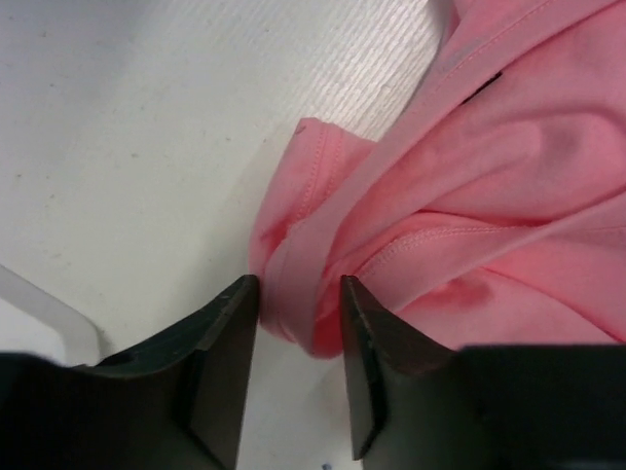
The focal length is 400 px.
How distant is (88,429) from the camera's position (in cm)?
4.6

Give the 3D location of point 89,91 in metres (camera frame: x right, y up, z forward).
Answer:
(-0.099, 0.064, 0.177)

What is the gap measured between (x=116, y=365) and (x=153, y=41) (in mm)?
153

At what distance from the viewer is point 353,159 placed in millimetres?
154

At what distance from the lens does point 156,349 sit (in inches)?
3.17

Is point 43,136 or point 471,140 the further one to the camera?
point 43,136

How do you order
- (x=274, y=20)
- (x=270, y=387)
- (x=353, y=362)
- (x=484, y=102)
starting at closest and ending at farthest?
1. (x=353, y=362)
2. (x=484, y=102)
3. (x=274, y=20)
4. (x=270, y=387)

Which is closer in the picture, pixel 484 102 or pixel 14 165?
pixel 484 102

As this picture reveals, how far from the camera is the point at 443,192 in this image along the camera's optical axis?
13.7 centimetres

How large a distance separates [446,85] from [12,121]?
187 mm

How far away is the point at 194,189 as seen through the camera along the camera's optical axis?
0.603ft

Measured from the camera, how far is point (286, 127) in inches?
6.99

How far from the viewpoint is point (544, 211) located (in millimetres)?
129

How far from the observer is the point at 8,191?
18.6 centimetres

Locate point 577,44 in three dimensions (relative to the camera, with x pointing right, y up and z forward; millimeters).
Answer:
(82, 59, 125)

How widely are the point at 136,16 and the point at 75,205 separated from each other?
88mm

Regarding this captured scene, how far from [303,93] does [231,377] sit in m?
0.123

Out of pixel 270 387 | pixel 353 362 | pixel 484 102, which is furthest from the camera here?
pixel 270 387

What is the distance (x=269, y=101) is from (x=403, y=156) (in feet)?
0.223

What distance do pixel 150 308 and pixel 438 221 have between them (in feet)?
0.459

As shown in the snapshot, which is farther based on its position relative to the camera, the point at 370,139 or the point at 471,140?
the point at 370,139

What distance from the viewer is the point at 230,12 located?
17.0 centimetres

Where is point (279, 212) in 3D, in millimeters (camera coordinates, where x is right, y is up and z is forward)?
(-12, 8, 148)
